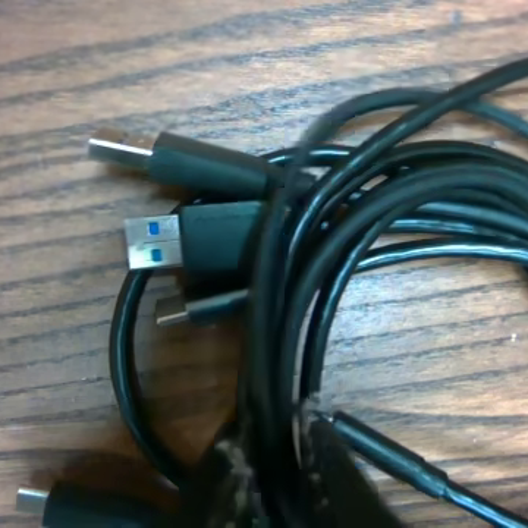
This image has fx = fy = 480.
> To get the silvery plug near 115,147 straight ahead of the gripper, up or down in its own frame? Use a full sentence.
In the gripper frame, the vertical direction toward the silvery plug near 115,147 is up.
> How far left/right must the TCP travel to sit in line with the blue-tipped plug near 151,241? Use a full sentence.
To line the gripper up with the blue-tipped plug near 151,241, it needs to move 2.9 centimeters left.
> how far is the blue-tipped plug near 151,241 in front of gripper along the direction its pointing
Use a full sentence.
Counting only the direction the gripper points, the blue-tipped plug near 151,241 is ahead of the jaw tips by 2.8 centimeters.
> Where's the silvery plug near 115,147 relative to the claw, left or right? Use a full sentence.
With the gripper as reference, the silvery plug near 115,147 sits to the left.
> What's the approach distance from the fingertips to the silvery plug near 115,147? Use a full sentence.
Moving straight along its axis, the tool tip reaches the level of the silvery plug near 115,147 after 4.2 centimeters.
